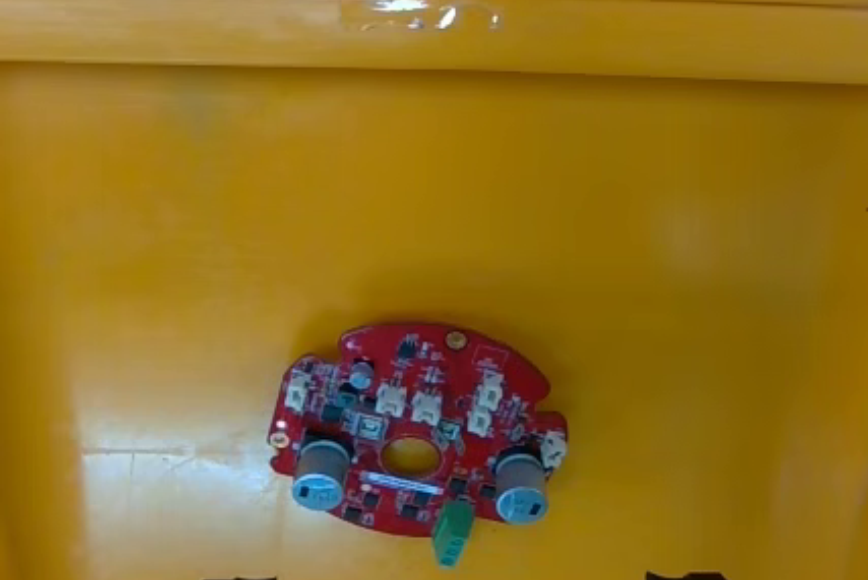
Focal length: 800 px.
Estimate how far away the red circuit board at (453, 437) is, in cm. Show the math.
Actual size ≈ 8.9 cm
Edge pixels: (280, 394), (558, 464)
Apparent size = √((558 − 280)² + (464 − 394)²) = 287 px
Distance from the camera = focal length × actual size ÷ apparent size = 800 × 8.9 ÷ 287 = 24.8 cm
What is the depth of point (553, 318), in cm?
25.2
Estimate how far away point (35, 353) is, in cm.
24.7
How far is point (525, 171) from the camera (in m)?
0.234
